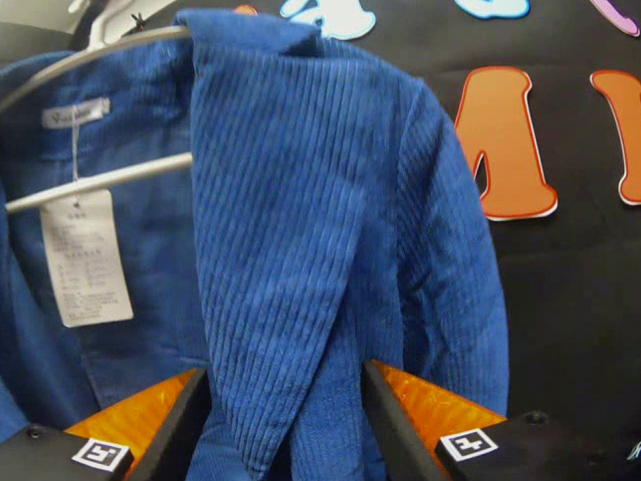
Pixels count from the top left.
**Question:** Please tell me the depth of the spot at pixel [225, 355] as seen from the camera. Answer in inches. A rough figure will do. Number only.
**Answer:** 5

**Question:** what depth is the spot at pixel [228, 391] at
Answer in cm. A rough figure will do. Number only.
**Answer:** 13

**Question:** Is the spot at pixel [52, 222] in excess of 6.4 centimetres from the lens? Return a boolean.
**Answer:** True

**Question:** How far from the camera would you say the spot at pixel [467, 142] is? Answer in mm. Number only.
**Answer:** 526

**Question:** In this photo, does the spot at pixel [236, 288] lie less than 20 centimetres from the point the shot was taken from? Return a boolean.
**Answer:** True

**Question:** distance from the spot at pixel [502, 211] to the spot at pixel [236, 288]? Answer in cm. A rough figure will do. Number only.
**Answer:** 54

